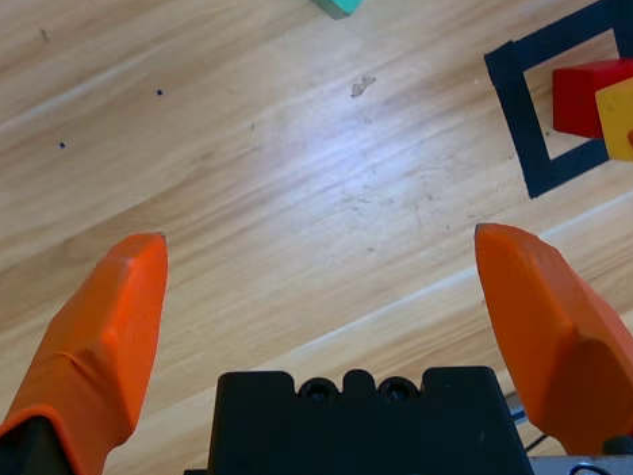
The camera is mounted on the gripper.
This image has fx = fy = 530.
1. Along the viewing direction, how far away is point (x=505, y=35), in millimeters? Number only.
328
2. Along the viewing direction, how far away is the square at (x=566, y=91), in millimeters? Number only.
331
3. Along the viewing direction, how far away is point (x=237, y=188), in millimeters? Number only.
335
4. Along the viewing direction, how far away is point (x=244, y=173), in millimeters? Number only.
332
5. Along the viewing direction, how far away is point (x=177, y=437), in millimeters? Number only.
388
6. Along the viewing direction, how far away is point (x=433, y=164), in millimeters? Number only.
349
